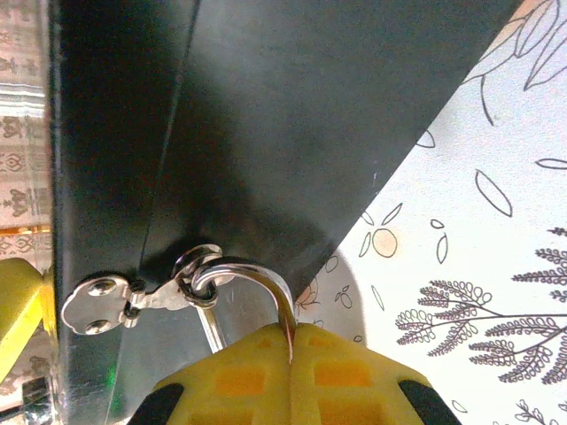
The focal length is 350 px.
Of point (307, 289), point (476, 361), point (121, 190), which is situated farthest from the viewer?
point (307, 289)

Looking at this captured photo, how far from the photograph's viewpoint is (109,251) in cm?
6.9

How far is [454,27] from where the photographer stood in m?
0.072

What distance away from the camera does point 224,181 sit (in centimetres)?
7.5

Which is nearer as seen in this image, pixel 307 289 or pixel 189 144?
pixel 189 144

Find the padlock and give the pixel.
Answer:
[252,266]

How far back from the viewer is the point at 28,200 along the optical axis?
602 mm

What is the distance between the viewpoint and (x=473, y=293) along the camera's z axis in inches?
3.46

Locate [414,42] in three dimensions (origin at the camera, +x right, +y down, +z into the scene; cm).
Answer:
(2.6, -3.5, 7.0)

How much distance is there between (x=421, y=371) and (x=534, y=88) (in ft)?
0.264

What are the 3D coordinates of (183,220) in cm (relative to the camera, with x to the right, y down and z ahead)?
(-2.3, 0.2, 7.6)

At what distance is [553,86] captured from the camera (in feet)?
0.232

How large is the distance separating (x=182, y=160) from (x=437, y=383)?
9.2 centimetres

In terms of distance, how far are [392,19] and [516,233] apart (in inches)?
2.15

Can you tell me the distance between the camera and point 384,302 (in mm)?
110

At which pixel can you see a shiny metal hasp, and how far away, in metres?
[97, 305], 0.076 metres

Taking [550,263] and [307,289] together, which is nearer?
[550,263]

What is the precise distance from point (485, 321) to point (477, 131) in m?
0.047

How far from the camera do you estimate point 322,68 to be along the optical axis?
66 millimetres
